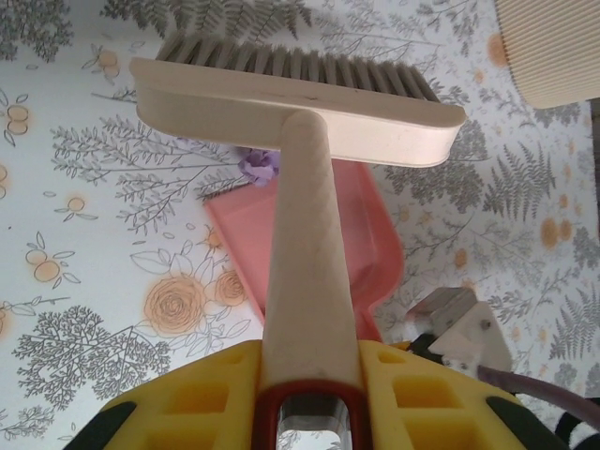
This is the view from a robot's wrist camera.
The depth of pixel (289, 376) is 7.3 centimeters.
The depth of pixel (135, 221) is 23.6 centimeters.
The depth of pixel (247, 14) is 27.6 centimeters.
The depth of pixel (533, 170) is 45.6 centimeters.
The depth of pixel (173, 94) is 14.5 centimeters.
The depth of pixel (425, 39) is 36.7 centimeters.
